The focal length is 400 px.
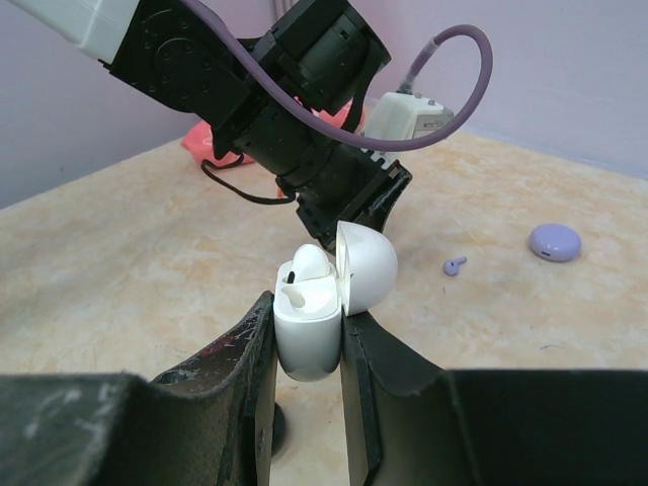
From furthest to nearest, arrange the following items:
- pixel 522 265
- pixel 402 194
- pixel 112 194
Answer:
pixel 112 194 → pixel 402 194 → pixel 522 265

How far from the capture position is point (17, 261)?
487 millimetres

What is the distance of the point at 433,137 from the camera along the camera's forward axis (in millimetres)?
265

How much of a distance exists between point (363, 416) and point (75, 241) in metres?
0.55

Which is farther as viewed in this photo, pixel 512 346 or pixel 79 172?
pixel 79 172

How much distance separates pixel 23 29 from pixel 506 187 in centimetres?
73.1

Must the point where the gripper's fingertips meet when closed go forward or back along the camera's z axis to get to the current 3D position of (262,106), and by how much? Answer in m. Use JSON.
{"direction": "forward", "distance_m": 0.123}

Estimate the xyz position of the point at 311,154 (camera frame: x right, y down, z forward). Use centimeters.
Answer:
(-0.9, -6.9, 30.0)

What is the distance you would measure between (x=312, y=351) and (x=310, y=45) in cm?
22.2

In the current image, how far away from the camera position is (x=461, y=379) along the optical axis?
0.04 metres

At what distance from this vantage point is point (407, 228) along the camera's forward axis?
477mm

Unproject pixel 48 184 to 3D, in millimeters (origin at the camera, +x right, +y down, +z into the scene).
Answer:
(-479, -107, 682)

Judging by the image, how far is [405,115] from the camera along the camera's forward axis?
322 mm

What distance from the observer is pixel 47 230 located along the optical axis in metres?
0.54

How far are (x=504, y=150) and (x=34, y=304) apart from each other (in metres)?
0.66

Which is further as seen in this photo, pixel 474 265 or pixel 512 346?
pixel 474 265

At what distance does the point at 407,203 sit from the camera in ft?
1.70

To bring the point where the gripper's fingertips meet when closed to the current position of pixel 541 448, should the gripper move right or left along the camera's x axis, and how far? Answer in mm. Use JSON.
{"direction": "right", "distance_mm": 20}

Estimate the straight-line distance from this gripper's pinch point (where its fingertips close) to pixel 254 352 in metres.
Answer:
0.06

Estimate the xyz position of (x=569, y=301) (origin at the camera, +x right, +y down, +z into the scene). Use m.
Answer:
(0.232, 0.052, 0.371)

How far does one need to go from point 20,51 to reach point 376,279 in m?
0.73

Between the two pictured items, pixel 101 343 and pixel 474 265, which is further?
pixel 474 265

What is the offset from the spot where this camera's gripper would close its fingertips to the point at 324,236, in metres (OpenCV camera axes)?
(0.004, -0.029, 0.193)

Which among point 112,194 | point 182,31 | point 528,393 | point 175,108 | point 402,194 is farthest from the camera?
point 112,194

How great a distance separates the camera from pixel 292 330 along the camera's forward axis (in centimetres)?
11.0

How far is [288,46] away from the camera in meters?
0.26

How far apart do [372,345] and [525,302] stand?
336 mm
